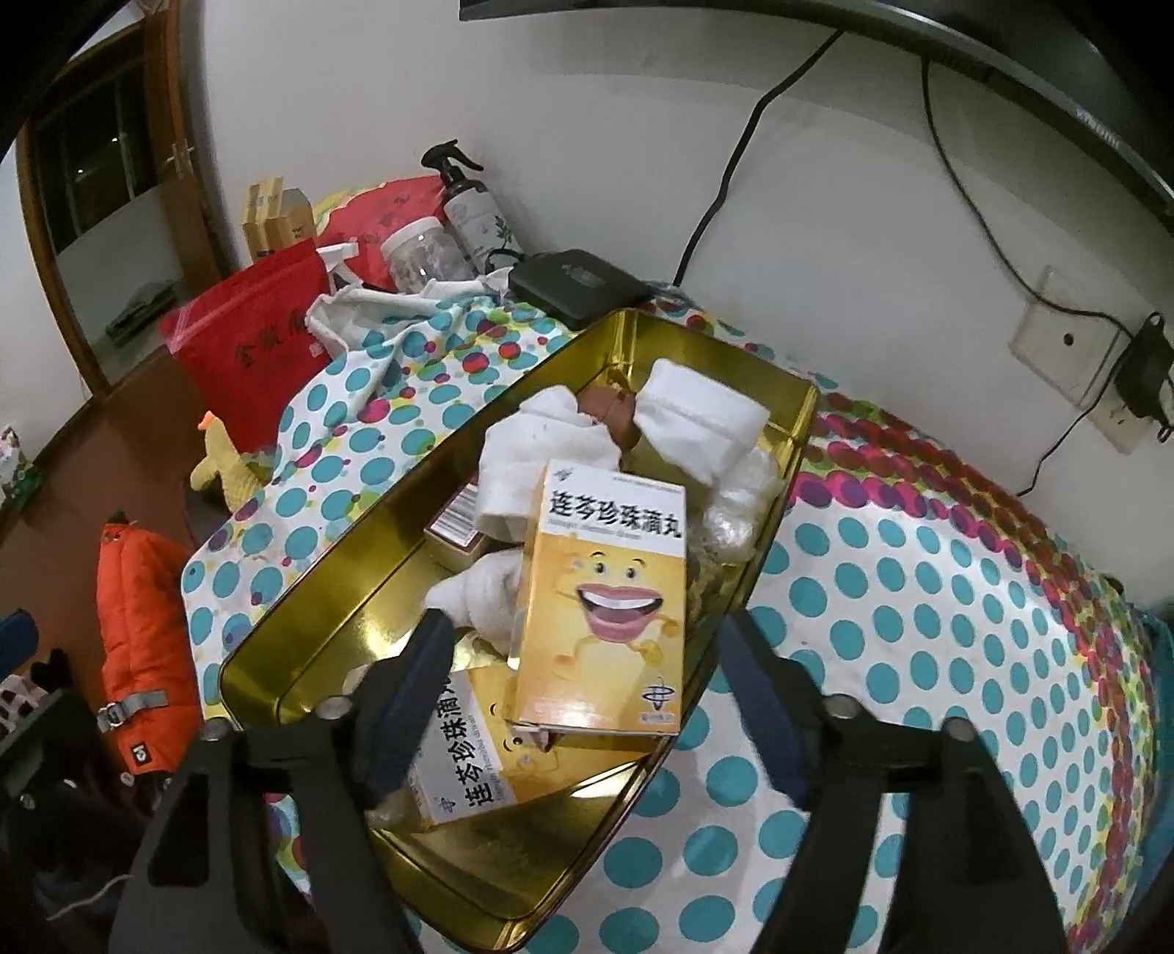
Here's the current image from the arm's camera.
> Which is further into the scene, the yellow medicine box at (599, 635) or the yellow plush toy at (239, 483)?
I'd go with the yellow plush toy.
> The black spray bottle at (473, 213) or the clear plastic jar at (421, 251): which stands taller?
It's the black spray bottle.
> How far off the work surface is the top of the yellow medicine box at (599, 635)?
Its top is 97 millimetres up.
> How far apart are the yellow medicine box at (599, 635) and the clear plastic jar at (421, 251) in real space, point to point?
Roughly 413 millimetres in a straight line.
